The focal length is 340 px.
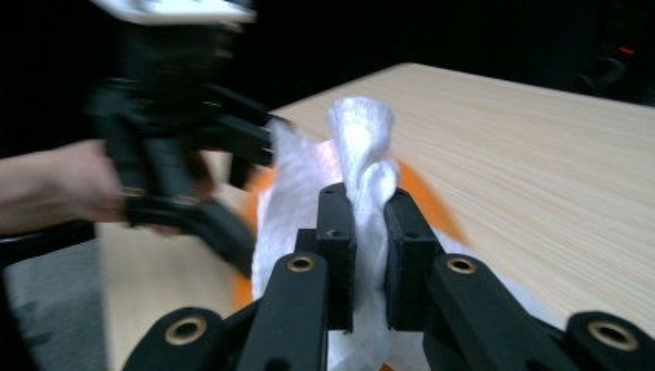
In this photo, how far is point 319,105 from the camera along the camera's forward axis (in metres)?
0.566

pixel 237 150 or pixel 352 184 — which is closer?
pixel 352 184

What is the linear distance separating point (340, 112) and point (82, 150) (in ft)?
0.619

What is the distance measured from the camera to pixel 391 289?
0.080 m

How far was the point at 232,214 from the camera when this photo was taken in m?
0.147

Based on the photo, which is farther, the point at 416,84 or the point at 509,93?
the point at 416,84

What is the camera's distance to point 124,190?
141 mm

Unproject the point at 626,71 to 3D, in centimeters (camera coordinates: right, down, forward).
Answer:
(131.4, -49.8, 146.7)

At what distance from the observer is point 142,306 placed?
263 millimetres

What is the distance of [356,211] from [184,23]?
0.125 meters

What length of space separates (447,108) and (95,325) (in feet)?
4.011

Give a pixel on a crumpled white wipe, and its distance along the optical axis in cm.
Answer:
[363, 155], 10.0 cm

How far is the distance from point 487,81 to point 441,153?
251 millimetres

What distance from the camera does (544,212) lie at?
0.931 ft

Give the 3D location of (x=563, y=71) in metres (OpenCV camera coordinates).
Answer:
(1.008, -0.484, 1.425)

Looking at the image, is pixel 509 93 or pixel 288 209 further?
pixel 509 93

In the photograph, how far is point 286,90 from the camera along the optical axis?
823mm

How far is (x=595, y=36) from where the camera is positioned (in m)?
1.392
